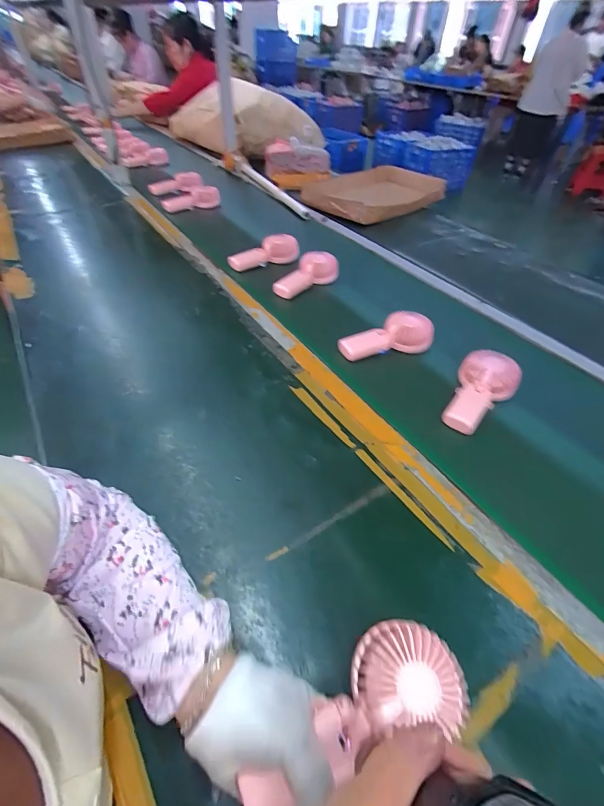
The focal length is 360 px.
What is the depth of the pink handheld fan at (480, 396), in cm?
59.0
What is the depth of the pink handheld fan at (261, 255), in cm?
93.0
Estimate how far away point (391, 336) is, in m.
0.663
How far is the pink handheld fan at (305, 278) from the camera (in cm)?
84.4
